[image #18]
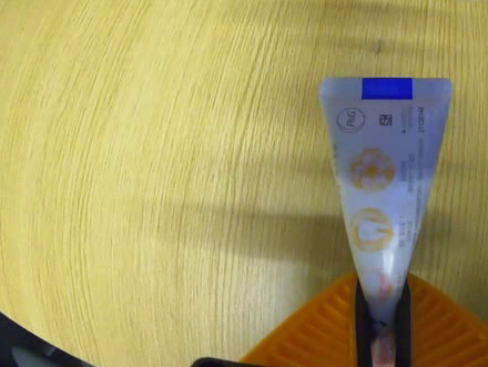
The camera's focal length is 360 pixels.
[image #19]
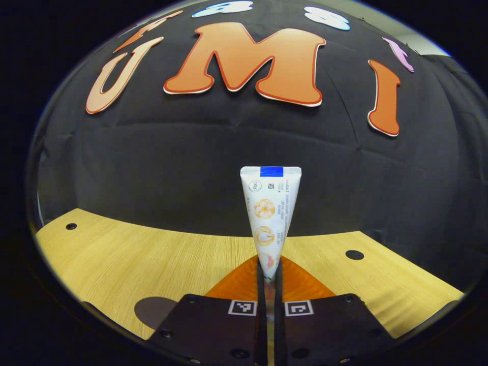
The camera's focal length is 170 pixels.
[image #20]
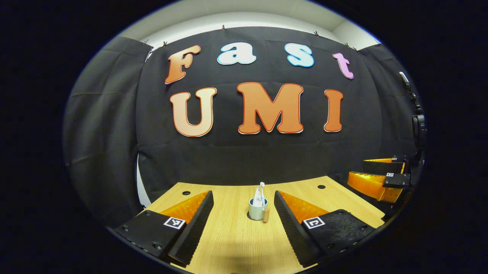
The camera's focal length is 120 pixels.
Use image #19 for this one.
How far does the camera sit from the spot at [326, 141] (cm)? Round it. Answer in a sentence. As far as I can tell, the spot at [326, 141] is 35 cm from the camera.
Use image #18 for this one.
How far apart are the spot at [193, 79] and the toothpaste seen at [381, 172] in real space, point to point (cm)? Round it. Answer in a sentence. From the spot at [193, 79] to the toothpaste seen at [381, 172] it is 17 cm.
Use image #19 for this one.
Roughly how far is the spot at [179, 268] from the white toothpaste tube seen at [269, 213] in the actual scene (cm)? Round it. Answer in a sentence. Taking depth into account, the spot at [179, 268] and the white toothpaste tube seen at [269, 213] are 29 cm apart.
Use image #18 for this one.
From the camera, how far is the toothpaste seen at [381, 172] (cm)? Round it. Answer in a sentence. From the lens, the toothpaste seen at [381, 172] is about 9 cm away.
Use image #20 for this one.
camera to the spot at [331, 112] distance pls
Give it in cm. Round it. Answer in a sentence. From the lens, the spot at [331, 112] is about 62 cm away.
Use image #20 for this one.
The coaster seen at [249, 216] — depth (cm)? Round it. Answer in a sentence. The coaster seen at [249, 216] lies at roughly 46 cm from the camera.
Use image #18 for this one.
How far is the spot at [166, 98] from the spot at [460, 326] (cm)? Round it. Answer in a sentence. As the crow flies, the spot at [166, 98] to the spot at [460, 326] is 22 cm.
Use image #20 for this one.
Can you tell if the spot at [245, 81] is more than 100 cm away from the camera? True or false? False
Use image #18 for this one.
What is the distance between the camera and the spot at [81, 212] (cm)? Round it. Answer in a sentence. Along the camera's viewing axis, the spot at [81, 212] is 25 cm out.
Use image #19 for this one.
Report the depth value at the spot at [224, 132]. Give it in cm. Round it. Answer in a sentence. The picture puts the spot at [224, 132] at a depth of 33 cm.
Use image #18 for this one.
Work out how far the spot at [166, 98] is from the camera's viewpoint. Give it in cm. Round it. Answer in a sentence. The camera sees the spot at [166, 98] at a depth of 23 cm.
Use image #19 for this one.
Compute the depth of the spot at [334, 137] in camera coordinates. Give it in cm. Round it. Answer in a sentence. The estimated depth of the spot at [334, 137] from the camera is 34 cm.
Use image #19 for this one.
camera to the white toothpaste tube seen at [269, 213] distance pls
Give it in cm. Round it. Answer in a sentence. The white toothpaste tube seen at [269, 213] is at a depth of 9 cm.
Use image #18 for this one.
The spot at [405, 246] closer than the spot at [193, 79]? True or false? True
